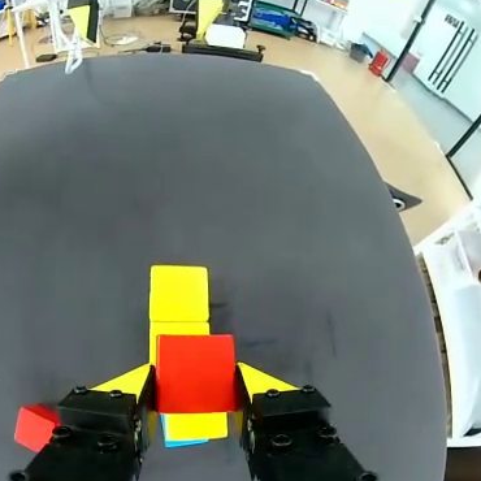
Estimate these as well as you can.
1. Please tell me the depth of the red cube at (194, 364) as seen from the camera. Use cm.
11.0 cm from the camera.
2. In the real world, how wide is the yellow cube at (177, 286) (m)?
My estimate is 0.030 m.
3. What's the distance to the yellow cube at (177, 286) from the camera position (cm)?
Depth: 14.0 cm.
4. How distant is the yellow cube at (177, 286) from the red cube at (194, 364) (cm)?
Around 4.4 cm, point to point.
